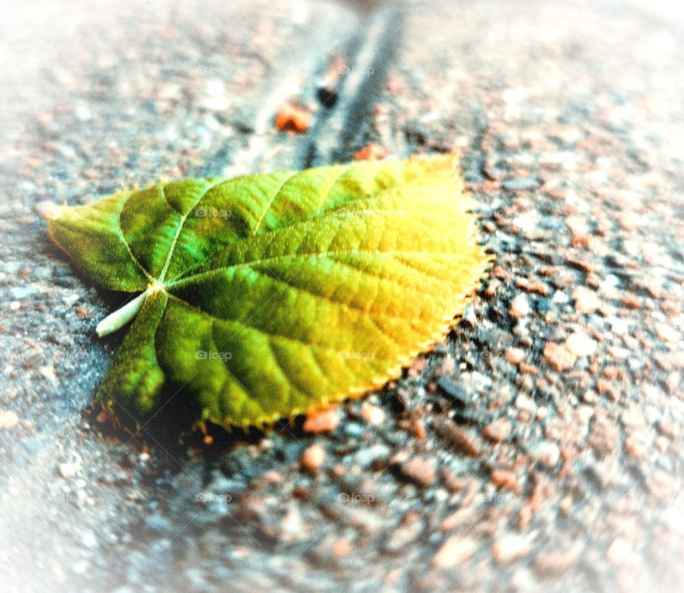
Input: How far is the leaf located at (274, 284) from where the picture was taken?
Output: 10.3 cm.
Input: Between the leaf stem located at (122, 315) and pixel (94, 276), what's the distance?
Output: 0.7 cm.
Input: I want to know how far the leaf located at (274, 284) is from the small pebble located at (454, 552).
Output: 3.7 cm.
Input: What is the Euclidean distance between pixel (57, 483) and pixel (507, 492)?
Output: 5.3 cm.
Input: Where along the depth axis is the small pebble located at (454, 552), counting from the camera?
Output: 9.6 cm.
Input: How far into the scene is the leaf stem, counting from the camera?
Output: 10.8 cm.
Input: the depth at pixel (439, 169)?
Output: 11.4 cm.
